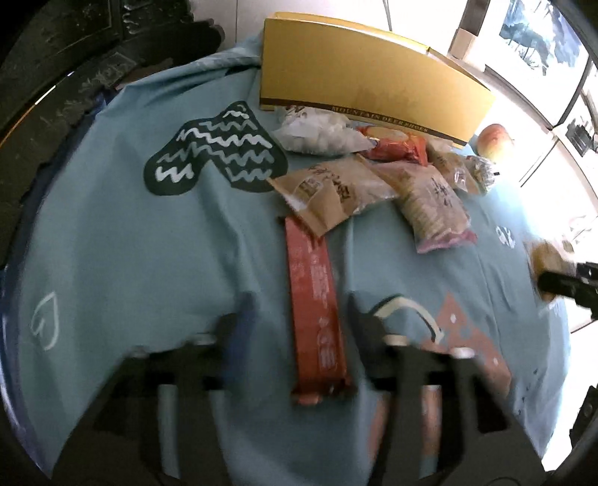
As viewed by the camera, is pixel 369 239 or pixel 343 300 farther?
pixel 369 239

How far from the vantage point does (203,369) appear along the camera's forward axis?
6.4cm

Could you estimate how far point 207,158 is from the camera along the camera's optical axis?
18.4 cm

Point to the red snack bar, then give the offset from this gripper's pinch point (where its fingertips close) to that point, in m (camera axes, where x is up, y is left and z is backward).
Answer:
(314, 295), offset (0.000, -0.010, -0.004)

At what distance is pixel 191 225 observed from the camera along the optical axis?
159 mm

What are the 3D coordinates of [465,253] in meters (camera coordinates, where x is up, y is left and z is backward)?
(-0.015, -0.162, -0.179)

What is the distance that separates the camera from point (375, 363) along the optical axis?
0.070 meters

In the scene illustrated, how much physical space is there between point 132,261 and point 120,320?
0.045 meters

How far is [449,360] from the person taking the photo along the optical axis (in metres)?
0.063

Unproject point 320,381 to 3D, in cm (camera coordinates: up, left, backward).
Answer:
(-7.9, -1.2, -10.9)

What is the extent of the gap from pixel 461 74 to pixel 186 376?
14.25 inches

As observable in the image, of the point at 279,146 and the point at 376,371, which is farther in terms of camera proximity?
the point at 279,146

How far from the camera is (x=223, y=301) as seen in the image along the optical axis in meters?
0.134

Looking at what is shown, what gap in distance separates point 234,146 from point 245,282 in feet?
0.458

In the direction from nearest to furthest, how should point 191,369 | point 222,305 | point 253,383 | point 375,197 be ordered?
point 191,369, point 253,383, point 222,305, point 375,197

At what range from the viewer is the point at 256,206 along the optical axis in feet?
0.568

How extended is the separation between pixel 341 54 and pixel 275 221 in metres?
0.194

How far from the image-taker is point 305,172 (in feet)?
0.539
